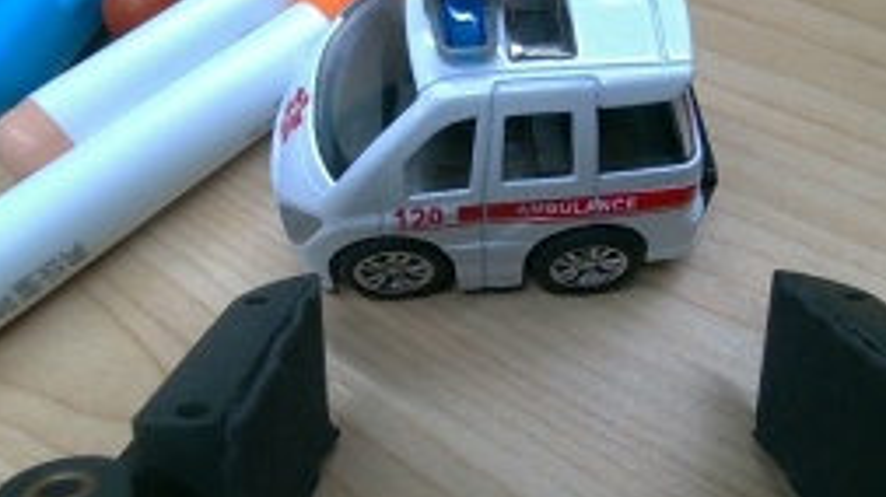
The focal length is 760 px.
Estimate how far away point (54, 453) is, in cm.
10.9
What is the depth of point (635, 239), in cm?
11.0
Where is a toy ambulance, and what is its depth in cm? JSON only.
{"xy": [492, 152], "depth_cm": 9.6}
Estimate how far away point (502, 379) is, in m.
0.113
